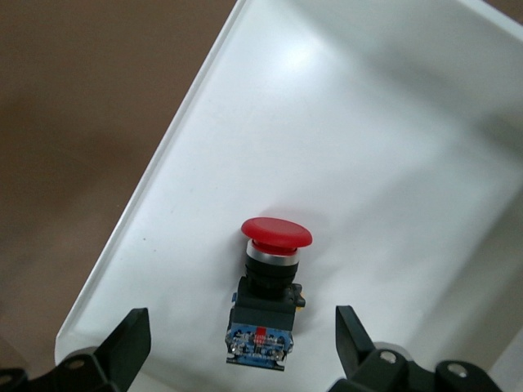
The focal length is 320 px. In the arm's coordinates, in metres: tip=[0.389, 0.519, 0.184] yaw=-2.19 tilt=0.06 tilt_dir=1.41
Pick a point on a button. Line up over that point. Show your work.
Button: pixel (269, 290)
Where the gripper would land: (243, 309)
Offset right in the picture ≈ 0.013 m
Offset up in the picture ≈ 0.009 m
Picture right, in the arm's axes = (cos(yaw), sin(yaw)) = (cos(-2.19), sin(-2.19)) = (-0.580, -0.814)
Picture up, in the arm's axes = (-sin(yaw), cos(yaw)) = (0.814, -0.580)
Move = offset right × picture right + offset up × picture up = 0.013 × (-0.580, -0.814) + 0.009 × (0.814, -0.580) = (0.000, -0.016) m
New position = tip + move = (0.389, 0.519) + (0.000, -0.016) = (0.389, 0.503) m
Length of the move = √(0.000² + (-0.016)²) = 0.016 m
Already lined up (within 0.02 m)? 0.016 < 0.02, so yes
